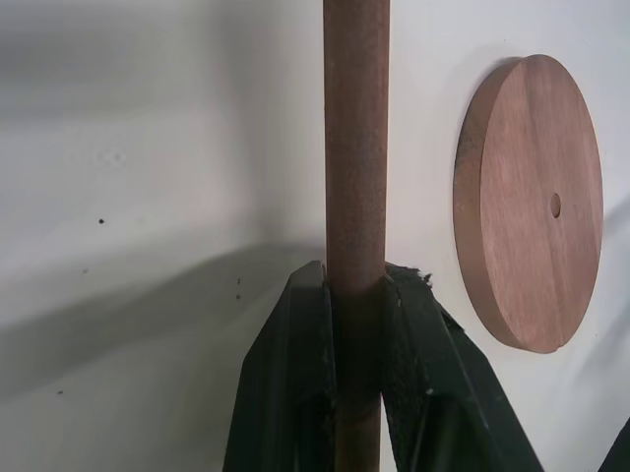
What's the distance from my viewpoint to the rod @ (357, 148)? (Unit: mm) 73mm.
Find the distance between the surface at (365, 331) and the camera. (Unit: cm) 8.0cm.
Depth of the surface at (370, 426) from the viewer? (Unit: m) 0.085m.
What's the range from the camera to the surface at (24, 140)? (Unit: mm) 73mm.
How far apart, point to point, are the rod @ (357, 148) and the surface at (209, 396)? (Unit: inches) 2.7in.
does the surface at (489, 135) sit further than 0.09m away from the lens Yes.
